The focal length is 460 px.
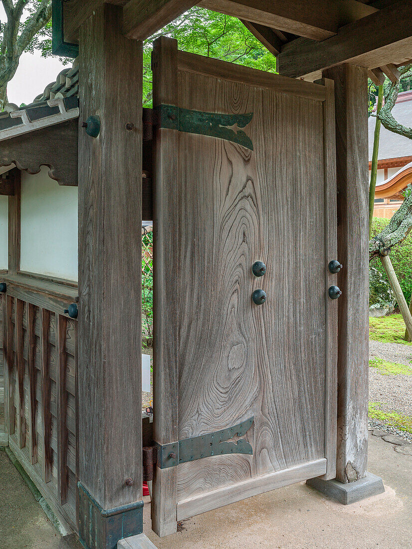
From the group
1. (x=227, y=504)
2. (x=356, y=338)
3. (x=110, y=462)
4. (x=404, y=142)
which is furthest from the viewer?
(x=404, y=142)

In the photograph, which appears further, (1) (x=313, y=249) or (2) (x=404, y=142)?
(2) (x=404, y=142)

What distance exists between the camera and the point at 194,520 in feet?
7.02

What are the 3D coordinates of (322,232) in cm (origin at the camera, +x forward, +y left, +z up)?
(225, -57, 21)

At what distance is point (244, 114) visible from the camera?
6.43 feet

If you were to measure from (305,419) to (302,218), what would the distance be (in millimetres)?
958

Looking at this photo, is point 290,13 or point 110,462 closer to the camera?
point 110,462

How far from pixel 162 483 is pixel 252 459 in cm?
46

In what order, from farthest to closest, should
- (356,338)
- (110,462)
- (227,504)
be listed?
(356,338) → (227,504) → (110,462)

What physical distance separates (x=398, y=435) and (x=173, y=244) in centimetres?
238

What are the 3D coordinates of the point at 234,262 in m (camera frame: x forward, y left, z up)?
(1.97, -0.12, 0.05)

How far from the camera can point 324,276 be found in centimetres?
226

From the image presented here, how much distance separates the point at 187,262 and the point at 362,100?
1319 mm

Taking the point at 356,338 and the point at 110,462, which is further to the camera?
the point at 356,338

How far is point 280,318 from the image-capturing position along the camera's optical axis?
83.2 inches

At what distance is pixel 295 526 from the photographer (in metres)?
2.09

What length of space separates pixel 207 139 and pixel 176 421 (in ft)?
3.69

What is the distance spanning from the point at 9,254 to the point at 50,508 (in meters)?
1.47

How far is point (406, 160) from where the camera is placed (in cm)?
1047

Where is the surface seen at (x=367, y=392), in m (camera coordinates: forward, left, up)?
(2.40, -0.84, -0.61)

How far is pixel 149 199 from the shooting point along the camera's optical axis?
181 cm

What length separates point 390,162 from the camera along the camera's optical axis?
427 inches

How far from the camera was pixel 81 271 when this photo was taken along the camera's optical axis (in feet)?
5.92
